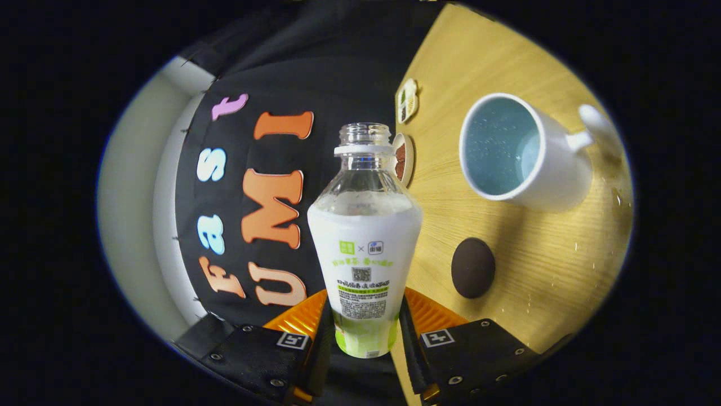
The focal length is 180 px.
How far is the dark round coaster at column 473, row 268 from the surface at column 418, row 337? 0.213 metres
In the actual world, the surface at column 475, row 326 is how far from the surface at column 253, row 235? 0.844 metres
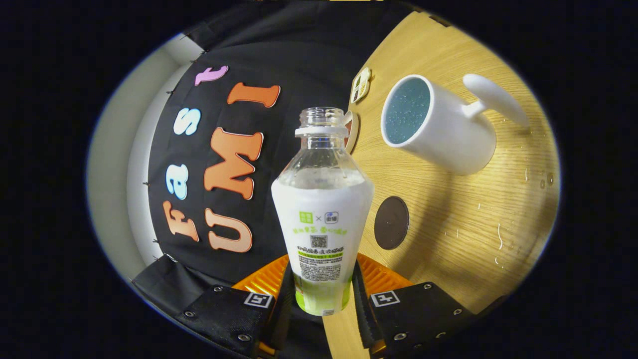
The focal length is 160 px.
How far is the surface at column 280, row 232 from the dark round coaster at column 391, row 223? 0.630 metres
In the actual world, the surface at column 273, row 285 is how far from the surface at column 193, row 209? 0.942 metres
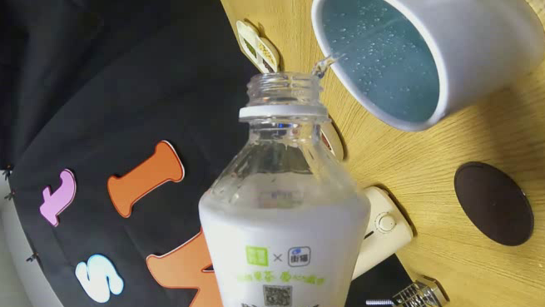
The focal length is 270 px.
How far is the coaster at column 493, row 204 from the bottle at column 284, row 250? 0.258 metres
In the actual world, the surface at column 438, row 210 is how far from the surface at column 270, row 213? 0.345 metres
